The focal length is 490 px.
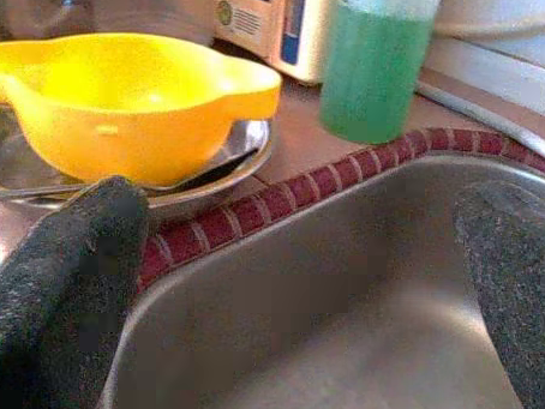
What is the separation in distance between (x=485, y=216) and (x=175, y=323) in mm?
173

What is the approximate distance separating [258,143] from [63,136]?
0.095 metres

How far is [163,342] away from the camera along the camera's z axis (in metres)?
0.225

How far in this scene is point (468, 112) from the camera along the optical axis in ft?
1.201

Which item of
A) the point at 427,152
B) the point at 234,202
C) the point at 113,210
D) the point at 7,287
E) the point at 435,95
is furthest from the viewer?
the point at 435,95

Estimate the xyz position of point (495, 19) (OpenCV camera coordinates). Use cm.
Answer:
(18.7, -15.6, 39.6)

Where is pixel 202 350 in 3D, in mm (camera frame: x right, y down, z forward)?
(-37, 76, 259)

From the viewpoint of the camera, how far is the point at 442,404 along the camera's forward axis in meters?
0.347

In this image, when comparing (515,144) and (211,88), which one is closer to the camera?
(211,88)

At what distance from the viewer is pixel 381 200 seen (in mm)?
321

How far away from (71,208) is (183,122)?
0.430 ft

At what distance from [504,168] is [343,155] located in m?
0.123

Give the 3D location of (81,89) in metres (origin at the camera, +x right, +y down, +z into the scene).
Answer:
(-0.105, -0.063, 0.260)

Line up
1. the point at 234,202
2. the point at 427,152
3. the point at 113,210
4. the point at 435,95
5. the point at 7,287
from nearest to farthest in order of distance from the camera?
1. the point at 7,287
2. the point at 113,210
3. the point at 234,202
4. the point at 427,152
5. the point at 435,95

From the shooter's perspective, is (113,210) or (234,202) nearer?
(113,210)

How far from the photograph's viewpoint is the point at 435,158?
336 millimetres

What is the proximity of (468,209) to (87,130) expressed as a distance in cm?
15.5

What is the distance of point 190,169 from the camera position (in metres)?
0.227

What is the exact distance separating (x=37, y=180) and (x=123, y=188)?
16.6 centimetres

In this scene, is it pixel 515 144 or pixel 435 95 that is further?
pixel 435 95

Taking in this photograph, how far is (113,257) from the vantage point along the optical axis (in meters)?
0.080

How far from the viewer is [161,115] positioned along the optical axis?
0.199m

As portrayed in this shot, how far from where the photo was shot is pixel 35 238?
0.235ft
